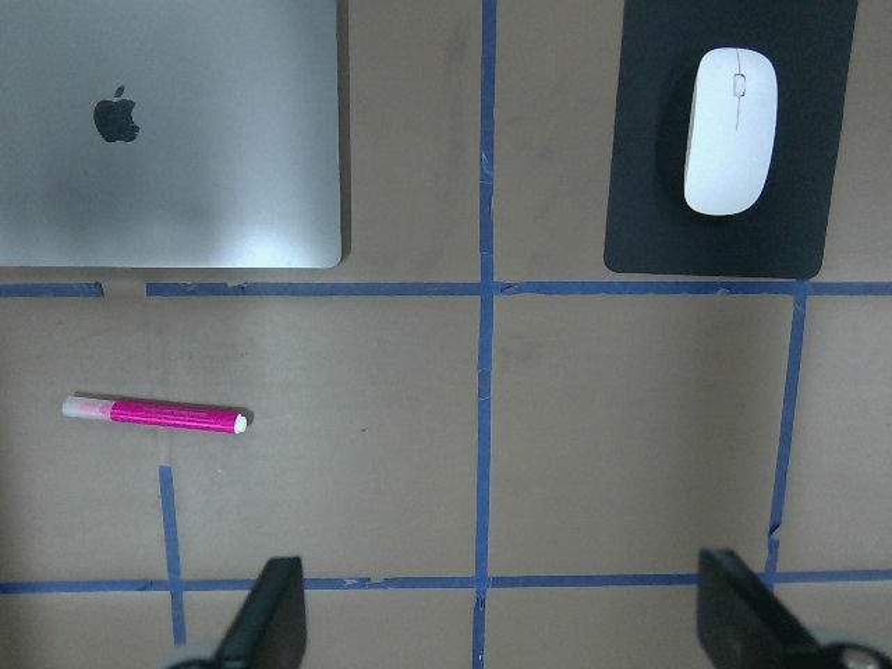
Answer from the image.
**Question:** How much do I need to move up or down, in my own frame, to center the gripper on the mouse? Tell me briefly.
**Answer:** 16.7 cm up.

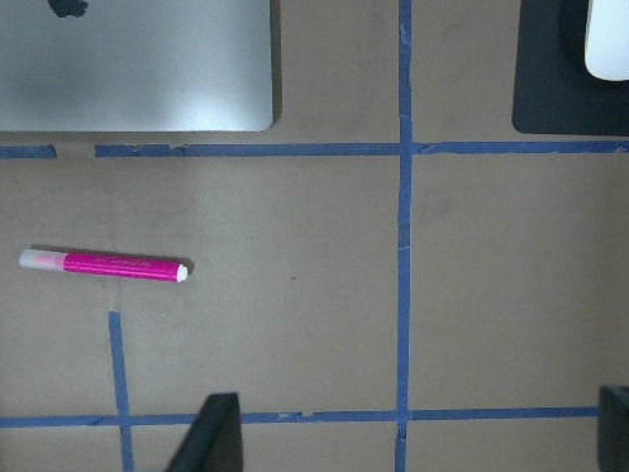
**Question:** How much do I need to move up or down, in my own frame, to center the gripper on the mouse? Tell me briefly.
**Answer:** 16.6 cm up.

